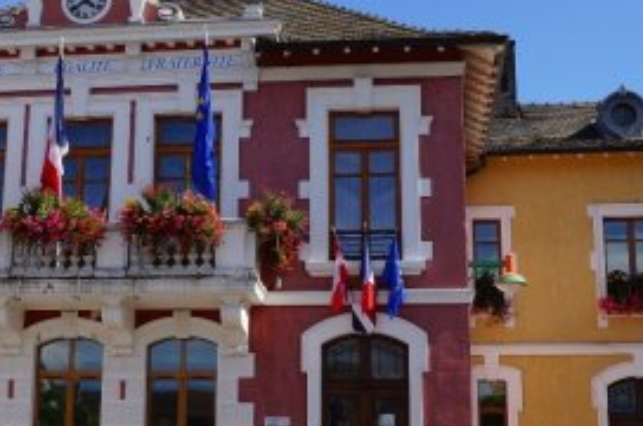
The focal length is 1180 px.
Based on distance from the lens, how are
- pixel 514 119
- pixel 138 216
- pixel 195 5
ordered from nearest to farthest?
pixel 138 216, pixel 195 5, pixel 514 119

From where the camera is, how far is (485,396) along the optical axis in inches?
939

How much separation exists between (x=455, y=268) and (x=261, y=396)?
12.3 ft

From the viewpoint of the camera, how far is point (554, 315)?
2395 centimetres

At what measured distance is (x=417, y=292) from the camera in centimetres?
1918

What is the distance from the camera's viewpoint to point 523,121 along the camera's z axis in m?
26.7

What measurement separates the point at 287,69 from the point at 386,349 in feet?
16.4

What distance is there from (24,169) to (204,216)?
13.3ft

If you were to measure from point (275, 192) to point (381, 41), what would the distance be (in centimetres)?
306

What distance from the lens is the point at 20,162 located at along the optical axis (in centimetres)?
2032

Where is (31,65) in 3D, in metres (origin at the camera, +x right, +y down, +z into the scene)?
(-5.11, -2.61, 20.53)

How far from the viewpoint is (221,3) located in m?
22.4

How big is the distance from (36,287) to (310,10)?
7.44m

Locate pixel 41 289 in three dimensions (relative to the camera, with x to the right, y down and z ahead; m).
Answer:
(-4.40, 1.21, 18.27)

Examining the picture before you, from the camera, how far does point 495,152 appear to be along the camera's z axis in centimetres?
2437

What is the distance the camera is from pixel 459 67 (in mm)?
19963

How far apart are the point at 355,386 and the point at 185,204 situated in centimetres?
405

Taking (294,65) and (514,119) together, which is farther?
(514,119)

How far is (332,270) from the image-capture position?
19314 millimetres

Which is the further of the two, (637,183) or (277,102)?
(637,183)

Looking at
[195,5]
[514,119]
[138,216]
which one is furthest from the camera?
[514,119]

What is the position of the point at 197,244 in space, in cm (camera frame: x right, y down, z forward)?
(-194, 50, 1838)

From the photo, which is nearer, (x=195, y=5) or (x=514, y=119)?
(x=195, y=5)
